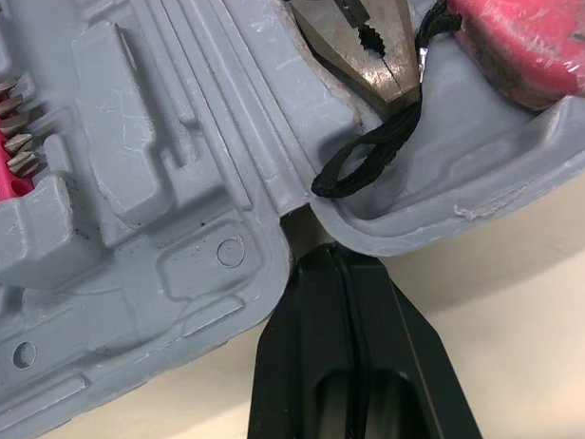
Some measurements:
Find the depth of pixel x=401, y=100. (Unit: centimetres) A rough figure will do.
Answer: 9
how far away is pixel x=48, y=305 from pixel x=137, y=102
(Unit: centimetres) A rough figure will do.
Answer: 7
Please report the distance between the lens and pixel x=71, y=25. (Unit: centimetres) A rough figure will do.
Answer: 13
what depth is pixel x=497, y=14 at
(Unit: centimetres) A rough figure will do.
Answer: 8
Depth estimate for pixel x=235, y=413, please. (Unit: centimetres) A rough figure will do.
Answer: 10
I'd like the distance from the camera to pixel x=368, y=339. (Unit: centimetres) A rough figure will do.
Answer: 6
